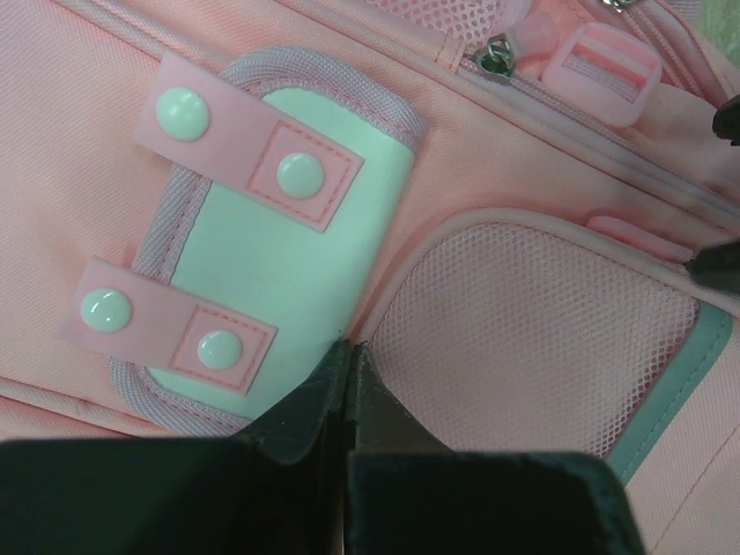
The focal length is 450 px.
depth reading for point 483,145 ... 14.2 centimetres
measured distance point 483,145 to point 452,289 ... 4.7 centimetres
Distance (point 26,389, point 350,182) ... 11.3 centimetres
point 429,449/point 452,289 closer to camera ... point 429,449
